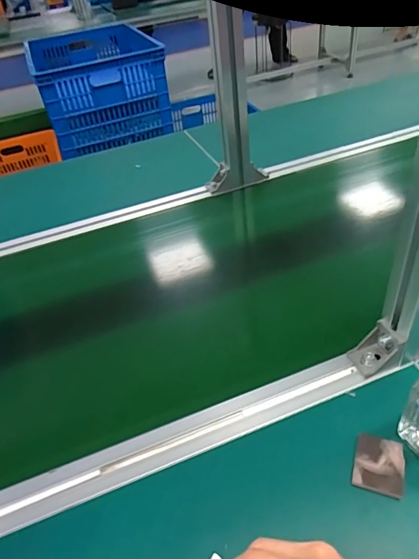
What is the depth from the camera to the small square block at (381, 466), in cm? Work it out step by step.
Opposite edges: (386, 439), (374, 492)
Physical size parallel to the image plane ≈ 4.7 cm
Apparent size = √((386 − 374)² + (492 − 439)²) = 54 px
Focal length ≈ 420 px
Depth = focal length × physical size / apparent size = 420 × 4.7 / 54 = 36.6 cm
